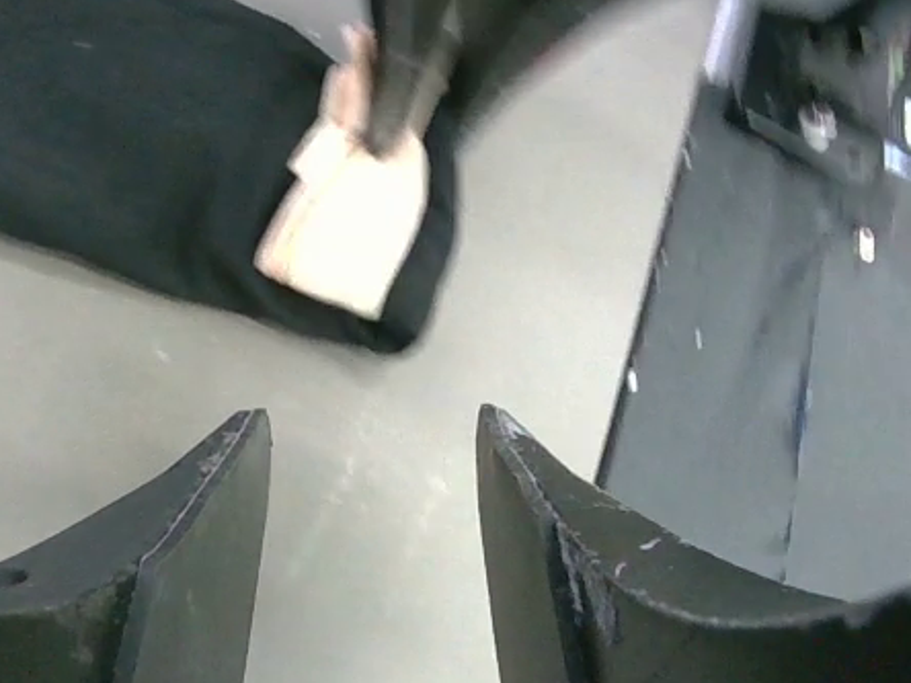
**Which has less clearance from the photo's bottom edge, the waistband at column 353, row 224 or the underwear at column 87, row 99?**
The waistband

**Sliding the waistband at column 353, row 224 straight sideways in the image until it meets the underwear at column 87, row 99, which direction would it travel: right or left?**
Left

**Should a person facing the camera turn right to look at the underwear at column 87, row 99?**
Yes

